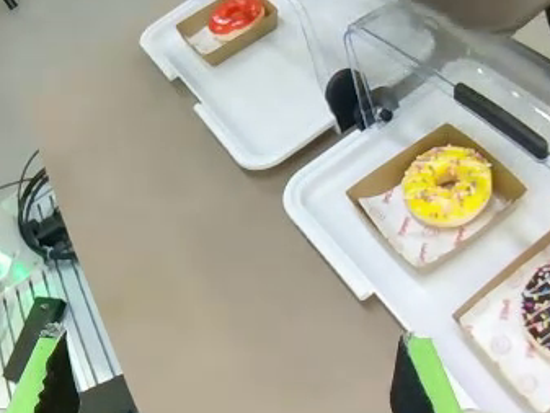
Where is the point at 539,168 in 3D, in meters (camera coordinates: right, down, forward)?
(0.285, -0.038, 0.599)

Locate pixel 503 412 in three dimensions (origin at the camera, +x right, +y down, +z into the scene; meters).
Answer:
(0.197, 0.173, 0.461)

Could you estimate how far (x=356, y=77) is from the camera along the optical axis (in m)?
0.63

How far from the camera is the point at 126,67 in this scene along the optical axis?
0.99 m

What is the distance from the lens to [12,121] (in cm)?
269.0

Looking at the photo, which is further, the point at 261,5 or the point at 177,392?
the point at 261,5

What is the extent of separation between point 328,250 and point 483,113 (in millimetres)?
238

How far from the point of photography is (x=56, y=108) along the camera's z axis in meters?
0.99

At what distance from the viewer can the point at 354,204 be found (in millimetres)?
635

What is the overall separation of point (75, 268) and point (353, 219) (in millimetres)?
524

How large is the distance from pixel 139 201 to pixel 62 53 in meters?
2.46

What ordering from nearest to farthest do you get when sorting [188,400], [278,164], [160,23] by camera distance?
[188,400], [278,164], [160,23]

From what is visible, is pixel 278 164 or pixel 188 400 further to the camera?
pixel 278 164

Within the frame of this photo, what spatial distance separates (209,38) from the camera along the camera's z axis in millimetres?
938

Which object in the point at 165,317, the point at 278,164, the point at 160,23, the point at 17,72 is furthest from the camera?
the point at 17,72

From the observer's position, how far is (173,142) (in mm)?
827

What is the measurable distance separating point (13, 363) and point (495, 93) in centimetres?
77.7

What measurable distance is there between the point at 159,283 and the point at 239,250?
0.339 ft

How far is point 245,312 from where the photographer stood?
2.051 ft

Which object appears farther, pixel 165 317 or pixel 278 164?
pixel 278 164

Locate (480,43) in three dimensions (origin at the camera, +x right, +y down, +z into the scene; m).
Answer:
(0.196, -0.150, 0.525)

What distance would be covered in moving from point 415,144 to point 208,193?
26.8 centimetres

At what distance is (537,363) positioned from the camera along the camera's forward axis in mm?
481
